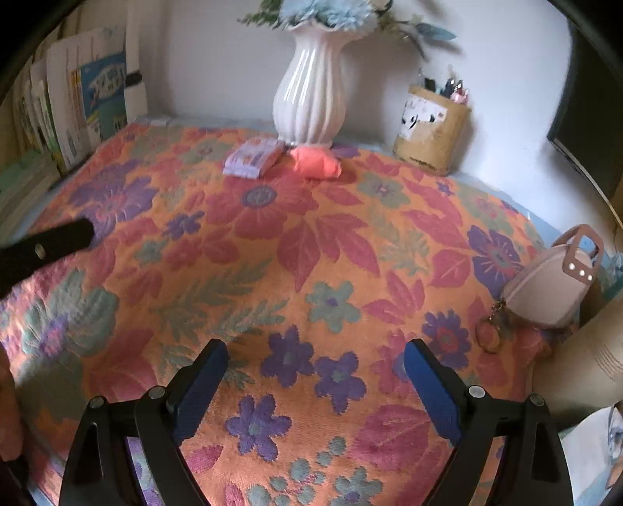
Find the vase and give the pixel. (310, 90)
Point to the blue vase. not in the image
